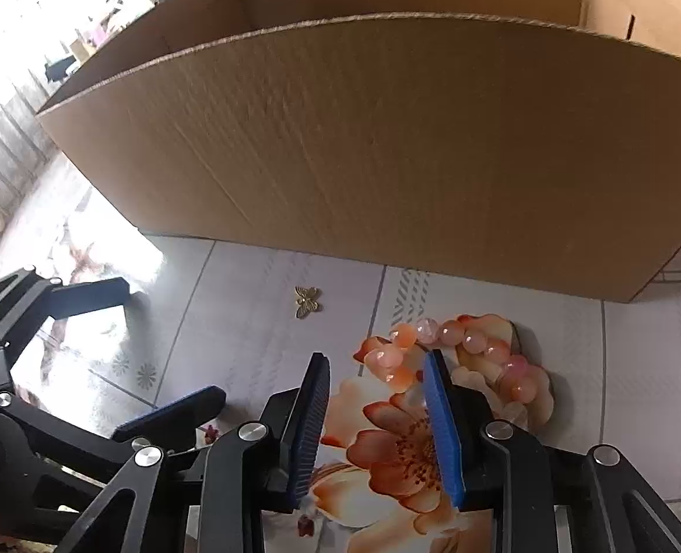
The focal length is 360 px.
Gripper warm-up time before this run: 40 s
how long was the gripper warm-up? The gripper warm-up was 40 s.
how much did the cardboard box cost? can't tell from a photo
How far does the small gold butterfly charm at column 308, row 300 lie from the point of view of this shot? 16.2 centimetres from the camera.
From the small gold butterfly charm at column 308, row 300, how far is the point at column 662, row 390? Close to 16.3 centimetres.
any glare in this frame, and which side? Yes, there's strong glare on the shiny surface at the left.
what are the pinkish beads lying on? the floral-patterned surface
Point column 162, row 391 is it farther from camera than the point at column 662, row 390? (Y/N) Y
